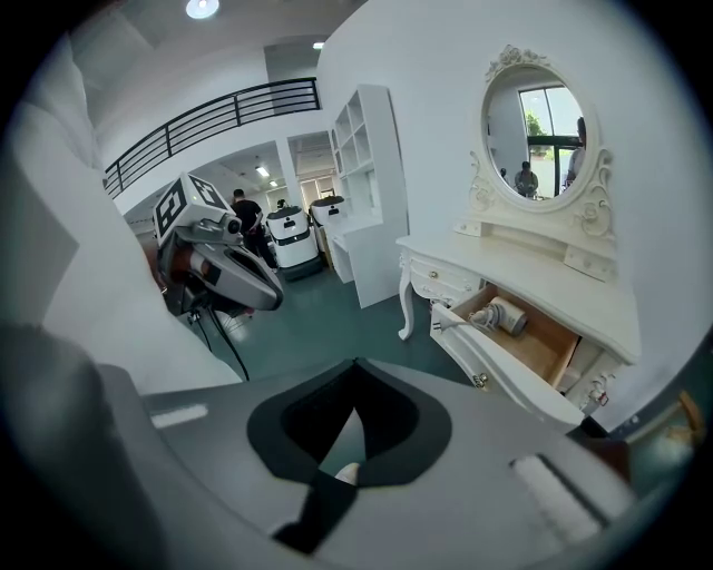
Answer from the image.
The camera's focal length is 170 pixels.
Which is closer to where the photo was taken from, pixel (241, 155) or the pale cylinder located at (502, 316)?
the pale cylinder located at (502, 316)
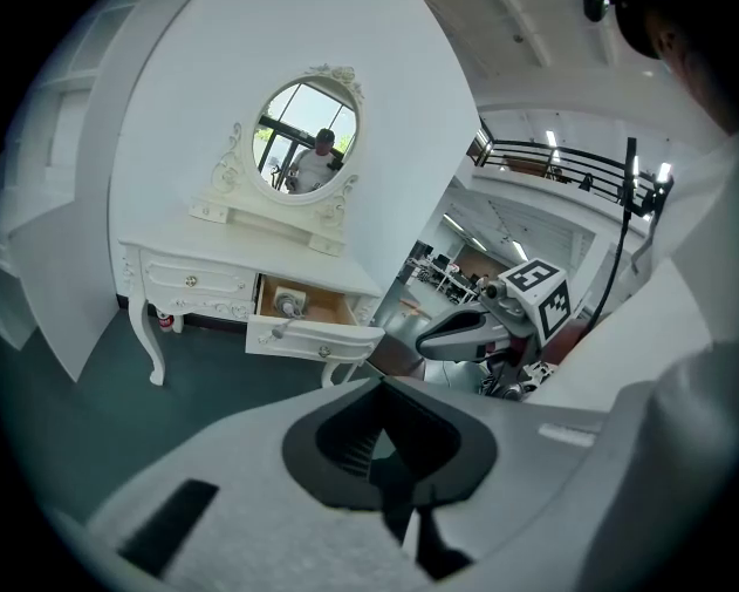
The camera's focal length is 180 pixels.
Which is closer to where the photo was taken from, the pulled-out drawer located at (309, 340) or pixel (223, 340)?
the pulled-out drawer located at (309, 340)
